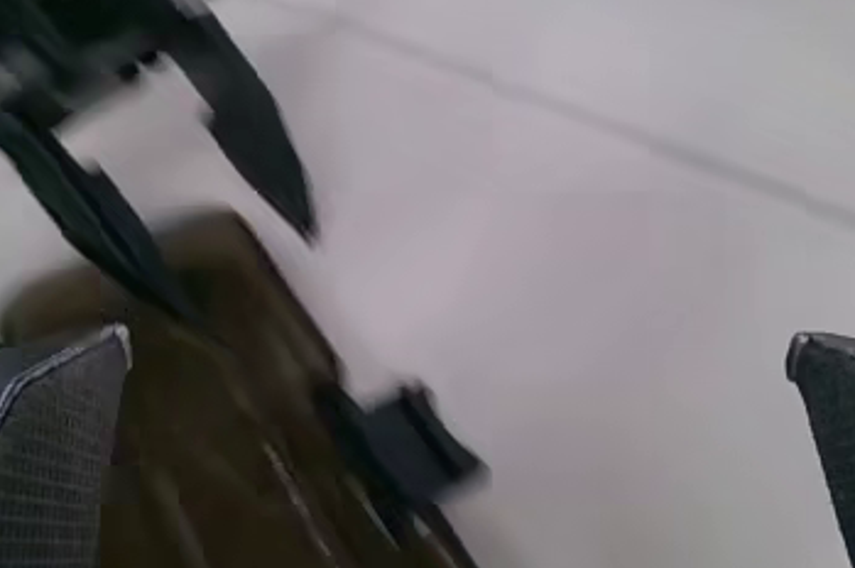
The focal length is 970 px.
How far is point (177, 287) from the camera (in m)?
0.281
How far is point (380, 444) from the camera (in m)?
0.251
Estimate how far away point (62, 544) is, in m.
0.083
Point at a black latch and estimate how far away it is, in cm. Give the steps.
Location: (398, 444)
Opposite edges: (354, 470), (434, 410)
Size in the image = sqrt((434 - 354)^2 + (470 - 410)^2) = 100 px
True size: about 2.6 cm
Distance from the camera = focal length * true size / size in the image = 970 * 2.6 / 100 = 25.2 cm
